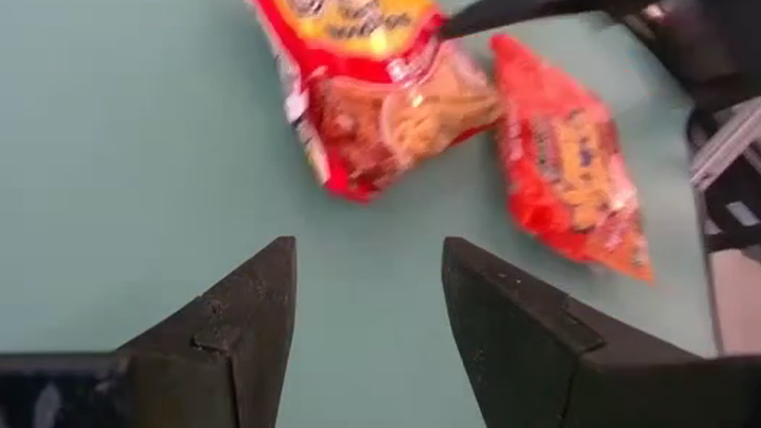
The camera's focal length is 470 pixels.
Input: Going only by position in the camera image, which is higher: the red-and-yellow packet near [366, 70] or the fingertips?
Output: The red-and-yellow packet near [366, 70].
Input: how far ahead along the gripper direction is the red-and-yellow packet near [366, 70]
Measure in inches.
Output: 3.7 in.
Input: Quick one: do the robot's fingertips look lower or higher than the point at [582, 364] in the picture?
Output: Higher.
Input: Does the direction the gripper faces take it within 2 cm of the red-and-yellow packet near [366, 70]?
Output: No.
